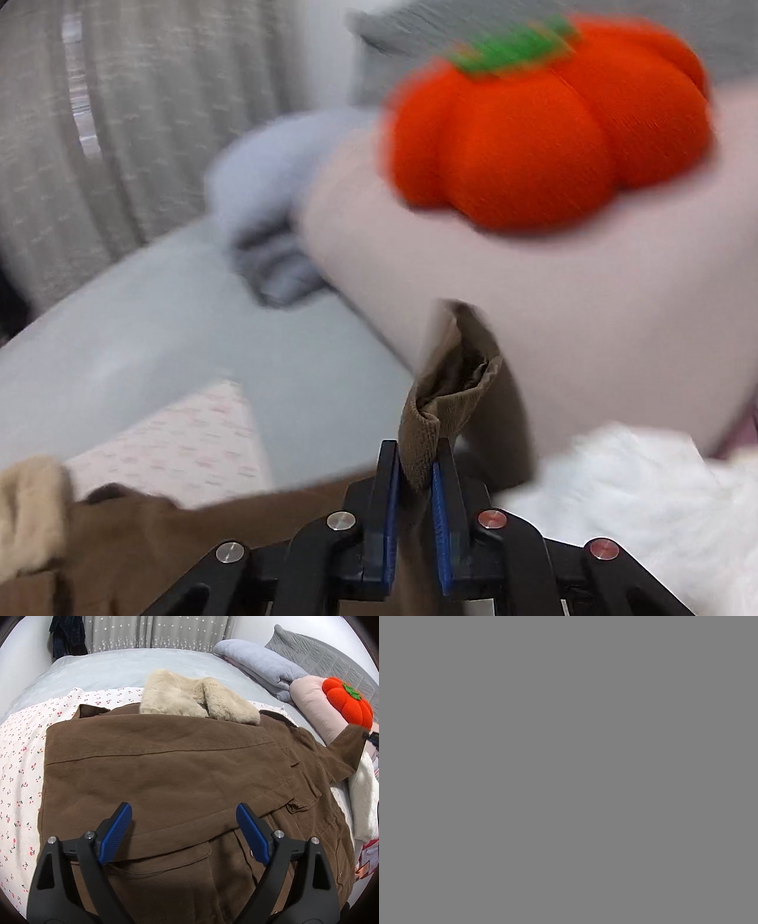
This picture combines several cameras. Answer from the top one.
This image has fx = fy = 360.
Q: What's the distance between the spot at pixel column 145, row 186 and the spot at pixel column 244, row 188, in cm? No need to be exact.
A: Roughly 167 centimeters.
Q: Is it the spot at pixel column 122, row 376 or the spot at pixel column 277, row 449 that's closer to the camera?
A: Should be the spot at pixel column 277, row 449.
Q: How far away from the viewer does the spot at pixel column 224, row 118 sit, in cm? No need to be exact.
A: Depth: 182 centimeters.
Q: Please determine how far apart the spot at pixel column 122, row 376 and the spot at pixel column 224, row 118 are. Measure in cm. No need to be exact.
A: Roughly 188 centimeters.
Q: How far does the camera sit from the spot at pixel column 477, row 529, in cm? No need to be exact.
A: Looks like 7 centimeters.
